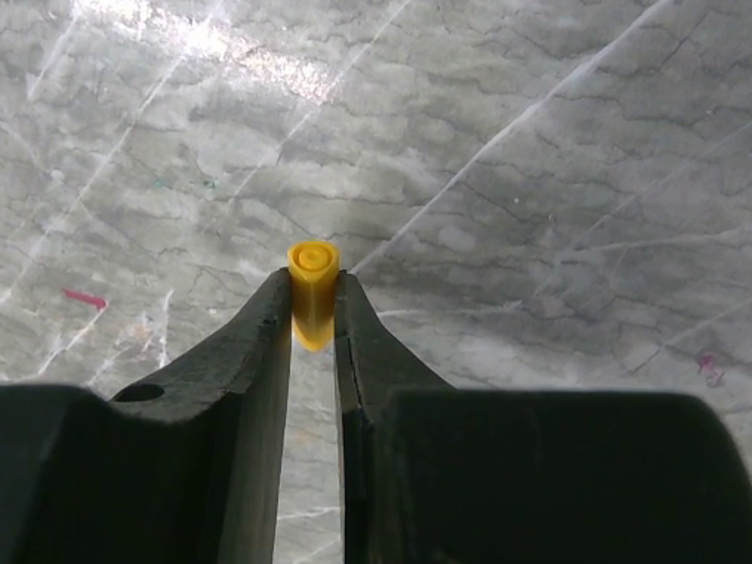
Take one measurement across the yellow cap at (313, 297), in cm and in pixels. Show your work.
True span ≈ 2.9 cm
Edges: (313, 242), (313, 350)
Apparent span = 350 − 242 = 108 px
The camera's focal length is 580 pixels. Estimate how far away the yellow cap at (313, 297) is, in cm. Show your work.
Distance = focal length × true span / apparent span = 580 × 2.9 / 108 = 15.6 cm
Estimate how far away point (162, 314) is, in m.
0.197
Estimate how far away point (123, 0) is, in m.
0.152
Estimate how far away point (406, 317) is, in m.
0.174
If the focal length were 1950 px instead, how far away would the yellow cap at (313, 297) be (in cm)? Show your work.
Distance = focal length × true span / apparent span = 1950 × 2.9 / 108 = 52.4 cm
